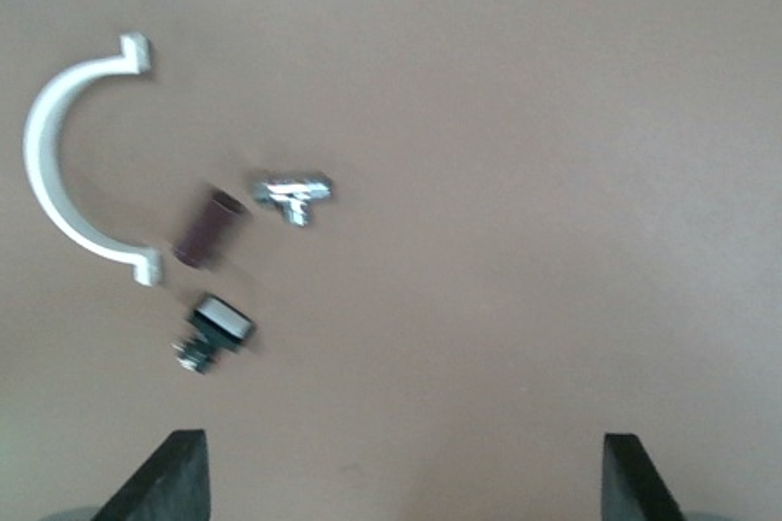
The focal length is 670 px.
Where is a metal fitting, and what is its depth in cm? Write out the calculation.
Location: (290, 192)
Edge pixels: (254, 199), (328, 199)
Size in pixels = 328 - 254 = 74 px
Actual size ~ 5.9 cm
Distance = focal length * actual size / size in pixels = 670 * 5.9 / 74 = 53.4 cm
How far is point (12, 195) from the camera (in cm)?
55.2
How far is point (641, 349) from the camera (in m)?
0.588
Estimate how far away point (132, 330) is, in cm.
58.0
